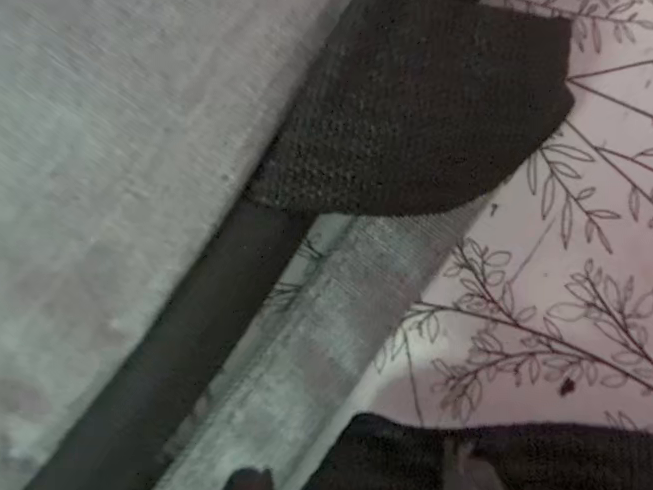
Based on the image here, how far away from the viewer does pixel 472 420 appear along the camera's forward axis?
13.8cm

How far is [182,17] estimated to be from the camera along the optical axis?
0.298 ft

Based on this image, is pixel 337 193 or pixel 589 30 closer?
pixel 337 193

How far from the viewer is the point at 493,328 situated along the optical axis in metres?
0.136

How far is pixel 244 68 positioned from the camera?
0.094m

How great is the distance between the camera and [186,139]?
93 millimetres

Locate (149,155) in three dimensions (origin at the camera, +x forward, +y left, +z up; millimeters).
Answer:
(93, 24, 12)

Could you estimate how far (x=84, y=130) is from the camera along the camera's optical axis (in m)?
0.091

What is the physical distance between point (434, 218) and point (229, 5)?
0.060 meters

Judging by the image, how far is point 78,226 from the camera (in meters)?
0.092

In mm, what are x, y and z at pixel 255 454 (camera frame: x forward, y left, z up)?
(129, 12, -34)

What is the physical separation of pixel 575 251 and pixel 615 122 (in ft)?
0.082

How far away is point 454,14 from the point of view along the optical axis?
100 millimetres

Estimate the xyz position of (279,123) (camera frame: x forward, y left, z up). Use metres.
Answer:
(0.096, 0.007, 0.017)

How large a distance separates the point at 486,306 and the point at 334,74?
64mm

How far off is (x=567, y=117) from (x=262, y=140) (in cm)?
6.8

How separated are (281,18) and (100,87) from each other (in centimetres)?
2.6

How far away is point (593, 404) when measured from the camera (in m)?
0.132

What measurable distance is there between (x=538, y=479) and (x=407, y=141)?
6.4cm
